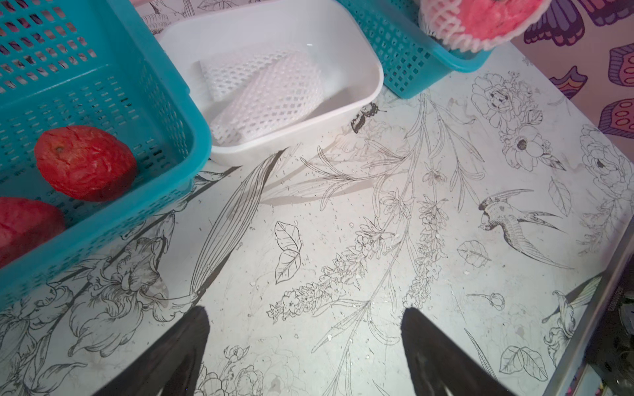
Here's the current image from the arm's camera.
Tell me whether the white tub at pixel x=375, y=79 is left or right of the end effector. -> right
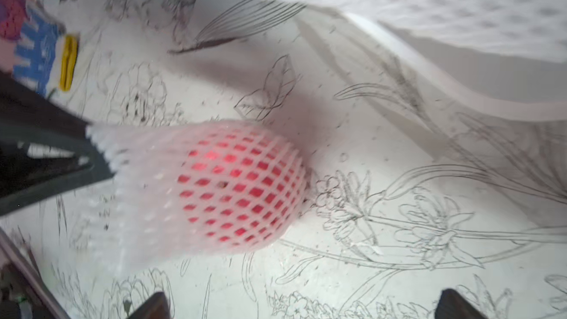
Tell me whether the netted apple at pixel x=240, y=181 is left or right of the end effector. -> left
